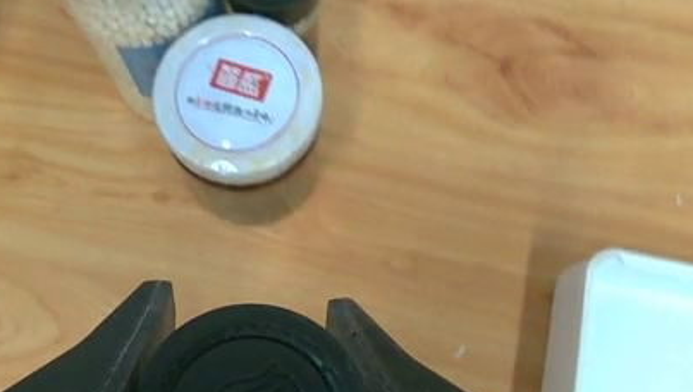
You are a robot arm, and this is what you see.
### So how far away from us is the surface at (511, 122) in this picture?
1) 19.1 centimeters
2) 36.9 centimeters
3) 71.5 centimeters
2

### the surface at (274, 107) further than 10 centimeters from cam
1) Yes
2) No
1

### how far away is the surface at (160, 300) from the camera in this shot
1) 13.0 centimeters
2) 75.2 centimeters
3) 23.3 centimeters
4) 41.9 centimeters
1

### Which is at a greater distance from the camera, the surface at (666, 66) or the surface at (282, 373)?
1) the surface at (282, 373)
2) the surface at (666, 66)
2

